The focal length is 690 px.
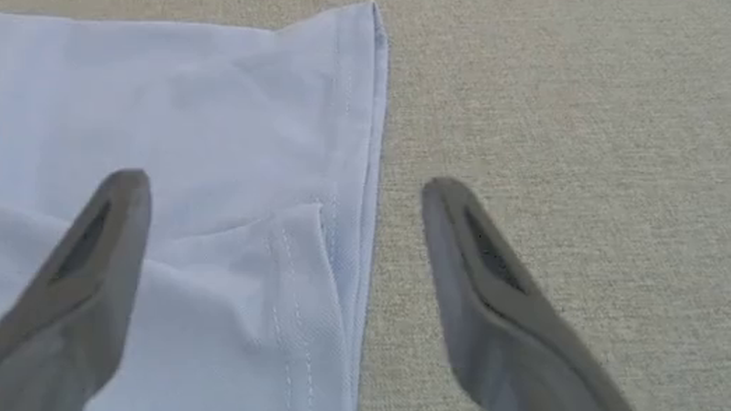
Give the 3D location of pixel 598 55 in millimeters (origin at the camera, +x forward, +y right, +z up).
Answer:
(314, 101, 66)

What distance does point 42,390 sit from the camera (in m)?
0.071

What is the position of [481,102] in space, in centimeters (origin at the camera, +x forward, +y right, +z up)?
(28.8, 4.7, 4.2)

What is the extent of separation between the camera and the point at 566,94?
0.964 ft

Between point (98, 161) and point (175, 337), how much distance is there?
0.287 ft

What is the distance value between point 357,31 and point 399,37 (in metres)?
0.033

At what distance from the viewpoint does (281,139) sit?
0.263 metres

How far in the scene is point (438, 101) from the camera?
287 mm

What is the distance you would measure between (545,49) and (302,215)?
155mm

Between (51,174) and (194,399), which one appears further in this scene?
(51,174)

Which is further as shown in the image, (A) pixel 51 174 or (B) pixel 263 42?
(B) pixel 263 42

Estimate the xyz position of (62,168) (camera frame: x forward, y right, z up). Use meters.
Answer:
(0.255, -0.117, 0.014)

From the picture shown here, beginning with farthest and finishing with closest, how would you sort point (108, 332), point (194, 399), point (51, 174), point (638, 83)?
point (638, 83), point (51, 174), point (194, 399), point (108, 332)

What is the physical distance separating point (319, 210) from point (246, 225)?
0.092 ft

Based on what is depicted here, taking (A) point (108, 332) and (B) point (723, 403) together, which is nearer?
(A) point (108, 332)

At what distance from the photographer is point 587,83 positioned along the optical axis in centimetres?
30.0

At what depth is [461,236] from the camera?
0.102 m

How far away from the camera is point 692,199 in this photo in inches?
10.09

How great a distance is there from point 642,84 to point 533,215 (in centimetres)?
9.5

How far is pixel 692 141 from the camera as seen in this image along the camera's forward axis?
0.277 meters

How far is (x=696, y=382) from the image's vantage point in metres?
0.211

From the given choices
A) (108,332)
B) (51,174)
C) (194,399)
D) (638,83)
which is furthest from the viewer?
(638,83)
